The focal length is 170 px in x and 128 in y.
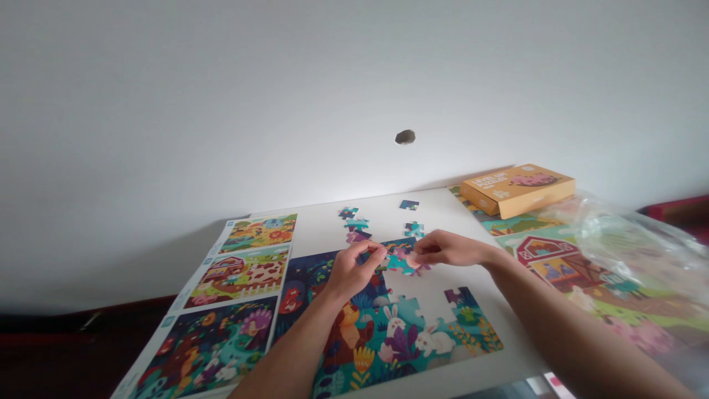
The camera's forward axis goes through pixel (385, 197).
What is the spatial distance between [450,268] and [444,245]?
9.6 centimetres

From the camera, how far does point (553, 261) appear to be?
31.9 centimetres

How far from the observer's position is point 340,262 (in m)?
0.261

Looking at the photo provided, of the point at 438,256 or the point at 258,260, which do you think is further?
the point at 258,260

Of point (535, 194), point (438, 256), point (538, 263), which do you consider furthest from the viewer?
point (535, 194)

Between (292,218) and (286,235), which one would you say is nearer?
(286,235)

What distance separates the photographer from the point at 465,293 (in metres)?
0.284

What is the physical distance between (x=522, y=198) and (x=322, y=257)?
46.5 cm

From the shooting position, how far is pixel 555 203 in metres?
0.414

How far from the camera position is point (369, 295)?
288mm

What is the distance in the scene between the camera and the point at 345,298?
0.239 meters

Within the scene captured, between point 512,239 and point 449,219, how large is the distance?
0.441ft

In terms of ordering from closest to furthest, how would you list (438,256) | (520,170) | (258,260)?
1. (438,256)
2. (258,260)
3. (520,170)

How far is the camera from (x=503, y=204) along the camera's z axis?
1.234 feet

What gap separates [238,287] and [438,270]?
0.365 m

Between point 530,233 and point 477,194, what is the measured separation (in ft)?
0.492

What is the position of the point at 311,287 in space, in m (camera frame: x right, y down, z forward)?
(-0.130, 0.211, 0.305)

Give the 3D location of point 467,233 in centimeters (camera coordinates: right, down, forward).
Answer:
(18.3, 10.7, 38.0)

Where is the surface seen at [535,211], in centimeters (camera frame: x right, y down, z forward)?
(36.3, 4.5, 41.2)

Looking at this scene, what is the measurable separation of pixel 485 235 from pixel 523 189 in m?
0.170

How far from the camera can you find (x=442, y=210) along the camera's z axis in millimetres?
443

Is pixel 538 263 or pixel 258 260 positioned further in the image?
pixel 258 260

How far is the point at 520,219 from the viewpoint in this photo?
0.403 metres
